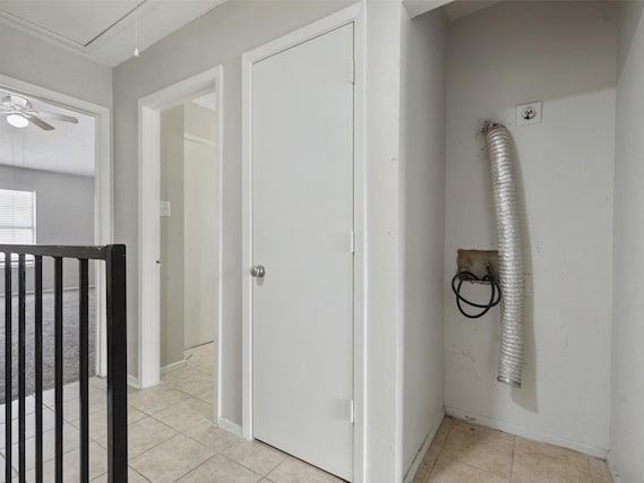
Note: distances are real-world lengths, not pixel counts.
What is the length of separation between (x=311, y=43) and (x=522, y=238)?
59.0 inches

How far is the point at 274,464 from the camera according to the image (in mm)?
1647

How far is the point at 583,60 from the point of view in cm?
178

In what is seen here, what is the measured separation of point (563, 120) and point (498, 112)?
0.31 metres

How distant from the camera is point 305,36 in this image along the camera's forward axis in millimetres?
1619

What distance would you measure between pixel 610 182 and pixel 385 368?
1441mm

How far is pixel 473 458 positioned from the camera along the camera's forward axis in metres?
1.74

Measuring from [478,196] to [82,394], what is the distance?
2.05 meters

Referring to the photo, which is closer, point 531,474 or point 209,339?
point 531,474

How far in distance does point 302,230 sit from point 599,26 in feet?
5.85

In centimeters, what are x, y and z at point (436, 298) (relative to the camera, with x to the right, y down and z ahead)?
(64, 32, 196)

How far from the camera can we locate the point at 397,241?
141 cm

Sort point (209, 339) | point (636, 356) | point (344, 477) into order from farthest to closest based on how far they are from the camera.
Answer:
point (209, 339) > point (344, 477) > point (636, 356)

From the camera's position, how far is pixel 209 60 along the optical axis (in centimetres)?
203

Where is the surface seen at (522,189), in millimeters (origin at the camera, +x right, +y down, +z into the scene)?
(1093, -285, 1912)

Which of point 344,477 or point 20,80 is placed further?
point 20,80

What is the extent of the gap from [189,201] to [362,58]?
2419mm

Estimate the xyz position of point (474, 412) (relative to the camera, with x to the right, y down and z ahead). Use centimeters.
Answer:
(90, 101, 206)

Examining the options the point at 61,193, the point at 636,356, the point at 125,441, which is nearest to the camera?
the point at 125,441

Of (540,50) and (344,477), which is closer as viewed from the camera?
(344,477)

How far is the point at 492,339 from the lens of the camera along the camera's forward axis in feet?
6.60

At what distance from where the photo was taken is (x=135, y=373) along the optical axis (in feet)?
8.23

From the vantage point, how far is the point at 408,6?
1411mm
